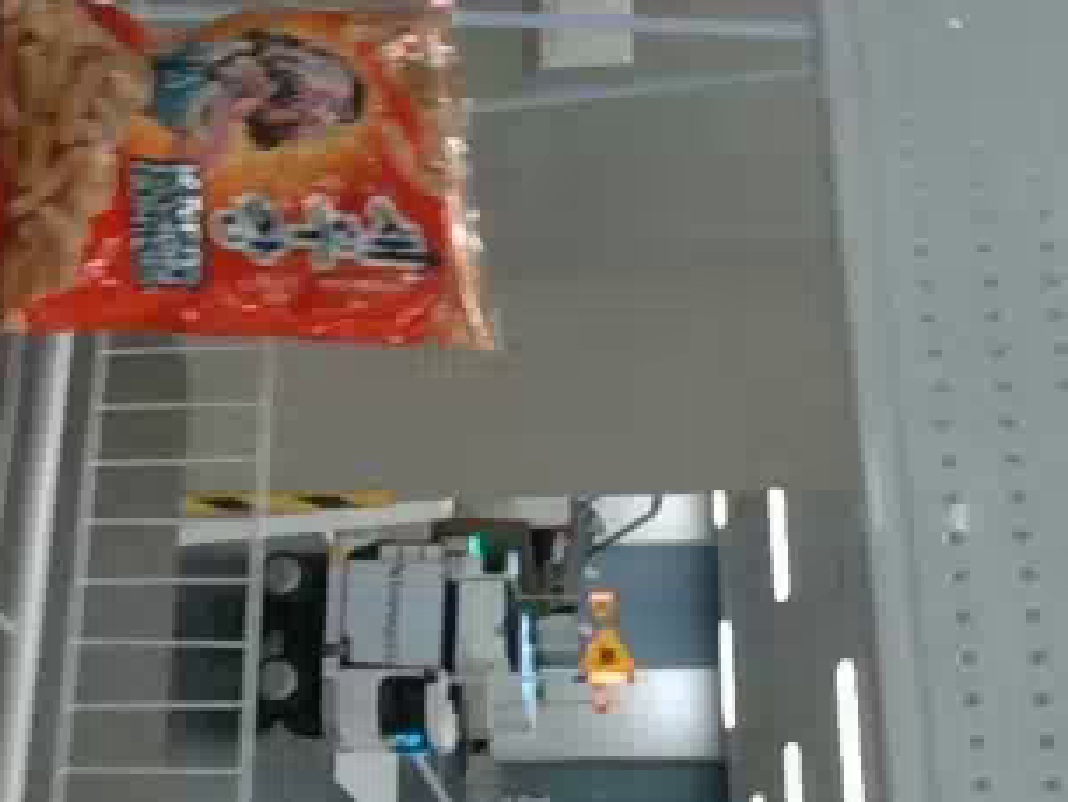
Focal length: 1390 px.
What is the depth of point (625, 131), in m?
1.769
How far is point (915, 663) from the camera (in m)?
0.518
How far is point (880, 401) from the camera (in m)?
0.552
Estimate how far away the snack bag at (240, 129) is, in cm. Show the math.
True span ≈ 13.8 cm
Edges: (233, 335), (245, 17)
Apparent span = √((245 − 233)² + (335 − 17)²) = 318 px
Distance from the camera = focal length × true span / apparent span = 1390 × 13.8 / 318 = 60.3 cm
